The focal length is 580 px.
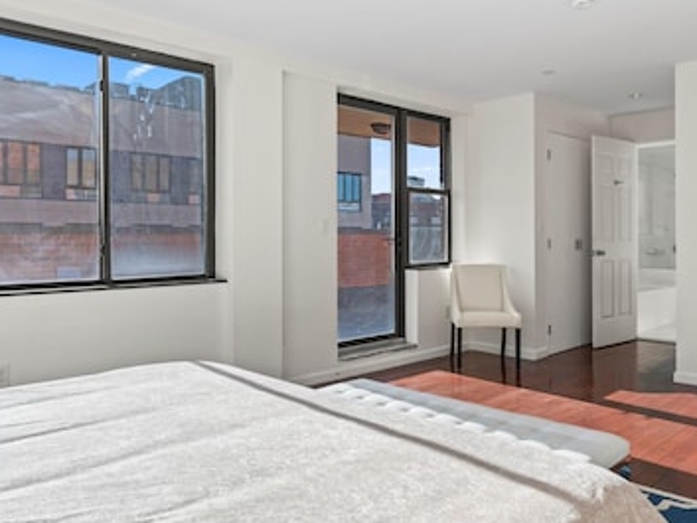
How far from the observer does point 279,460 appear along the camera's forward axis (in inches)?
60.5

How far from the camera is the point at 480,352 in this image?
5813 mm

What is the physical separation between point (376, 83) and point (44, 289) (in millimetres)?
3004

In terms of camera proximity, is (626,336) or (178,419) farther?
(626,336)

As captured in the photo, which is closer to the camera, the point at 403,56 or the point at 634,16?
the point at 634,16

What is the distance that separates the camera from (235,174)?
158 inches

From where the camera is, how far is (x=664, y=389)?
4.36 m

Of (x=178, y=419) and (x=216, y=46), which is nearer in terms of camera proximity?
(x=178, y=419)

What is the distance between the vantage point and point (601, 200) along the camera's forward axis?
5.89 m

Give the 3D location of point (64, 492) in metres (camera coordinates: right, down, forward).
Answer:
(-0.65, 0.52, 1.37)

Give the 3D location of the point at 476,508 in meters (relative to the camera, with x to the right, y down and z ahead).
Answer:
(0.28, 0.53, 1.28)

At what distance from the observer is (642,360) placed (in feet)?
17.6

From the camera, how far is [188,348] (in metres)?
3.91

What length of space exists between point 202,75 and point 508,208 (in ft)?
10.2

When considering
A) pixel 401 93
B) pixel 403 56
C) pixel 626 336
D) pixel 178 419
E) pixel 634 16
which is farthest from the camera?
pixel 626 336

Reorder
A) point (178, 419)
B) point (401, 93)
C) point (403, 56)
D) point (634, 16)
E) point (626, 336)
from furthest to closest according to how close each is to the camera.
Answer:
point (626, 336), point (401, 93), point (403, 56), point (634, 16), point (178, 419)

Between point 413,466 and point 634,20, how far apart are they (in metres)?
3.25

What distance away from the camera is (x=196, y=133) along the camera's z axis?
161 inches

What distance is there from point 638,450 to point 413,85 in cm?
339

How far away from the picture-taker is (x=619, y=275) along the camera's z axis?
6143 mm

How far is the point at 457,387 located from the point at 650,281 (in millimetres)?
6507

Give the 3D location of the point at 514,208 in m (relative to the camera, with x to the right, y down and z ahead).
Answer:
(1.60, -0.53, 5.53)

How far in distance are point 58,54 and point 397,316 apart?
3542 millimetres
